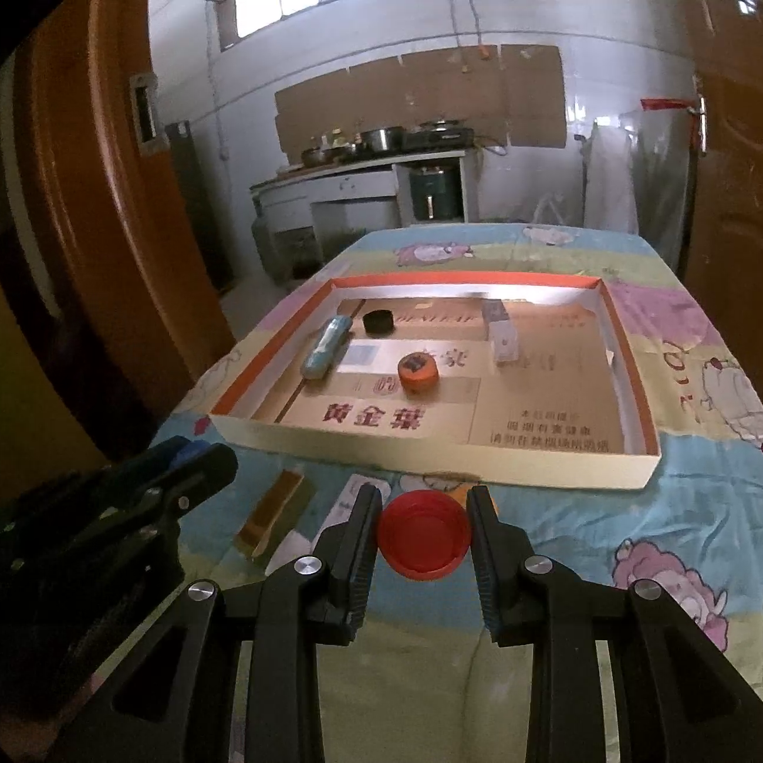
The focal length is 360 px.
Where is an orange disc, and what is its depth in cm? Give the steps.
Location: (418, 372)
Edges: (398, 376), (436, 366)
Span in pixels = √((436 − 398)² + (376 − 366)²) = 39 px
True span ≈ 2.9 cm
Distance = focal length × true span ÷ span in pixels = 360 × 2.9 ÷ 39 = 26.8 cm
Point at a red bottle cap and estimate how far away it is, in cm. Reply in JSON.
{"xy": [425, 533], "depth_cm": 11.3}
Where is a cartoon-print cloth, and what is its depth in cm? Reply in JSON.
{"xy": [421, 687], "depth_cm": 12.6}
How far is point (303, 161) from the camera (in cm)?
161.5
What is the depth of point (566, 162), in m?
1.588
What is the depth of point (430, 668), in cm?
13.3
